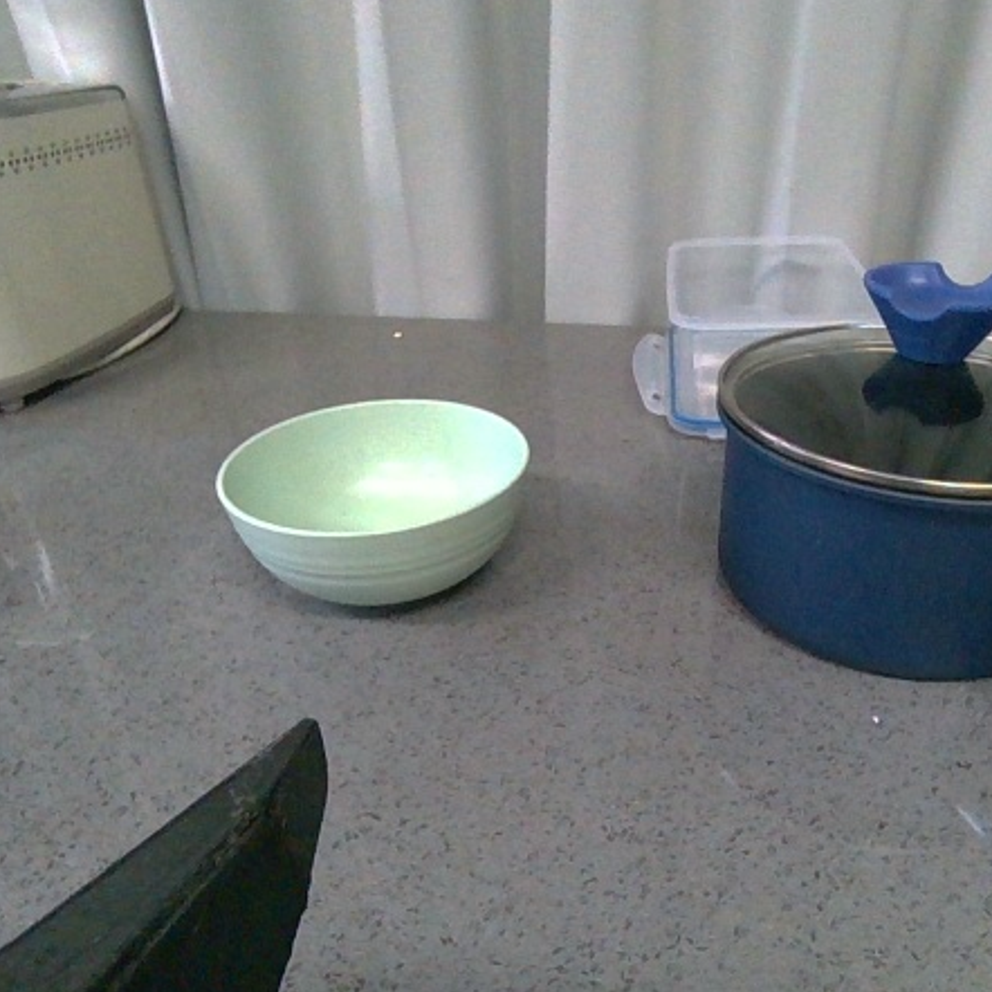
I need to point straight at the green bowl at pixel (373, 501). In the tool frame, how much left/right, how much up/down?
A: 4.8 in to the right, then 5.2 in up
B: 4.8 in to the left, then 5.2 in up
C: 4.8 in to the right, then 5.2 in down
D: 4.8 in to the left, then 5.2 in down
D: 4.8 in to the left, then 5.2 in down

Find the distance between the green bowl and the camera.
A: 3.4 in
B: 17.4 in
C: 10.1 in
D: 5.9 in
B: 17.4 in

